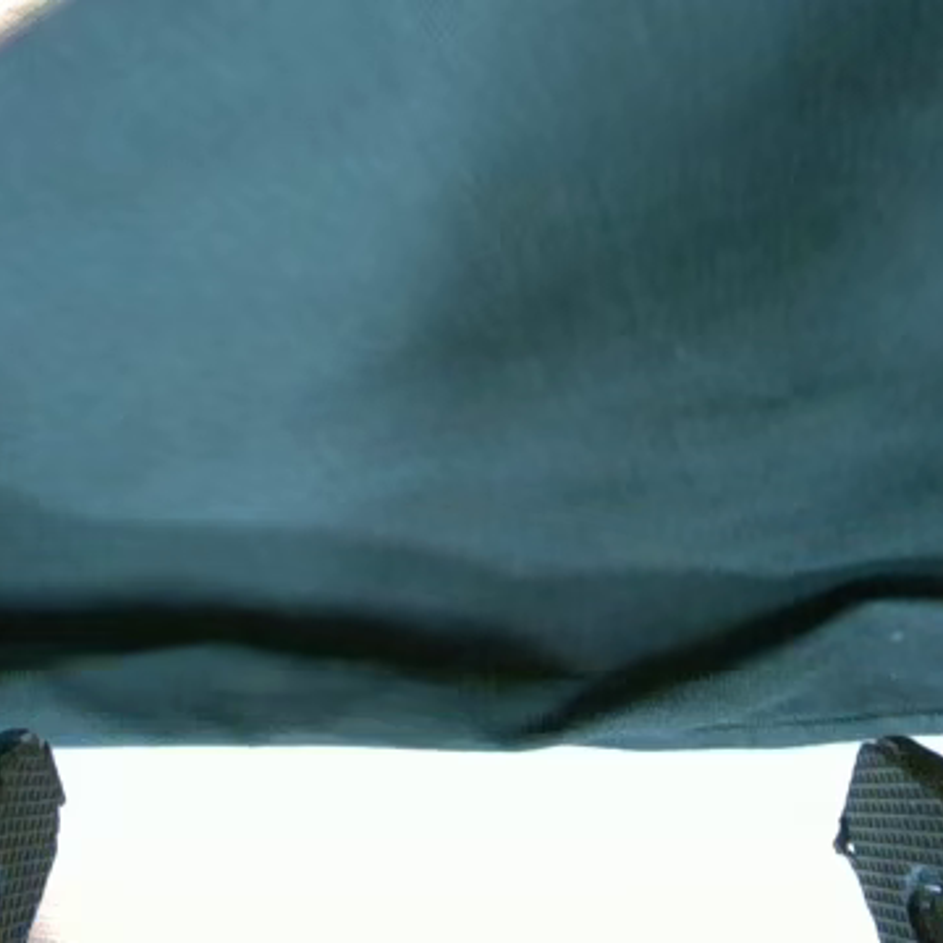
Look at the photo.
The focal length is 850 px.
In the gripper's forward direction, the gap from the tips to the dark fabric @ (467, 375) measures 5 in.
